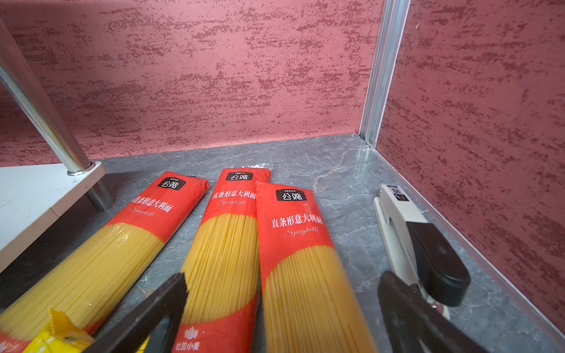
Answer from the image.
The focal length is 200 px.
Which way, left or right in the camera's view, would the long red spaghetti pack at (220, 267) move if kicked on the side turned away from the long yellow cellophane spaghetti pack at (85, 286)? left
Told to pick the object farther left in the photo, which should the robot choose: the long yellow cellophane spaghetti pack at (85, 286) or the long red spaghetti pack at (220, 267)? the long yellow cellophane spaghetti pack
